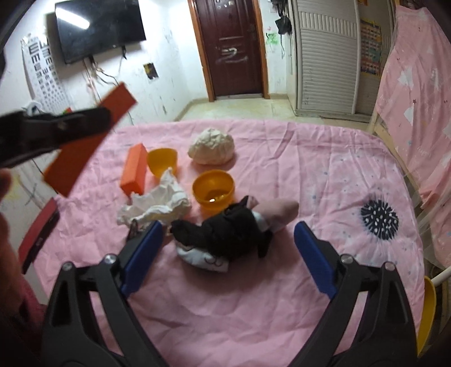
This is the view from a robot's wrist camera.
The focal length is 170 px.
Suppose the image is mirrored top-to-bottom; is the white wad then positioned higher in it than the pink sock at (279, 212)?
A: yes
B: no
B
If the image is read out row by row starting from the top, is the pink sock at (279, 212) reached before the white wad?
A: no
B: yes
A
